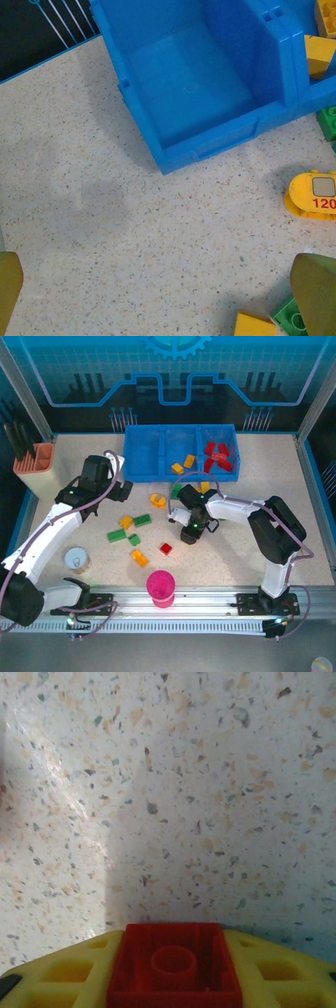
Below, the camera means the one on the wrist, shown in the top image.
[request] left or right of the jaws: the blue tray near <206, 150>
(A) left
(B) right
[reply] (B)
[request] Tool tip moves 0.47 m along its heading. Still short of the blue tray near <206, 150> afterwards?
(A) Yes
(B) No
[reply] (B)
